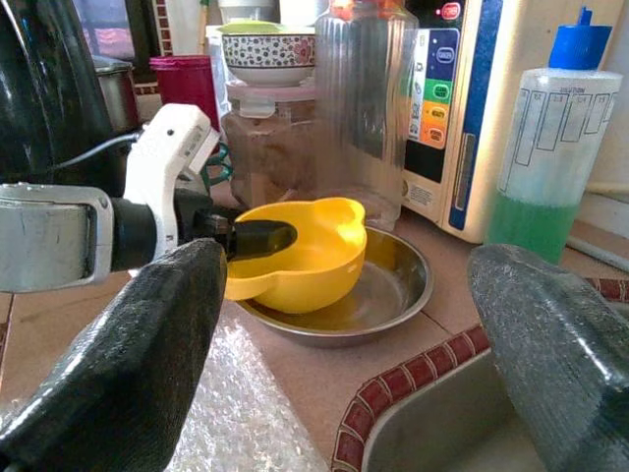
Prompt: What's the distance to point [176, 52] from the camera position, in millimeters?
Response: 770 mm

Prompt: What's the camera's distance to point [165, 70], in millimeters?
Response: 609 mm

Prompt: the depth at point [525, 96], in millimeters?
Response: 277 mm

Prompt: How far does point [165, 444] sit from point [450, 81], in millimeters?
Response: 344 mm

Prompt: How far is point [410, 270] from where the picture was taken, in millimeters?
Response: 329 mm

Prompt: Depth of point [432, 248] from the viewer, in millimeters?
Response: 389 mm

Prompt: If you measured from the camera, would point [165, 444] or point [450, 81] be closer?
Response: Point [165, 444]

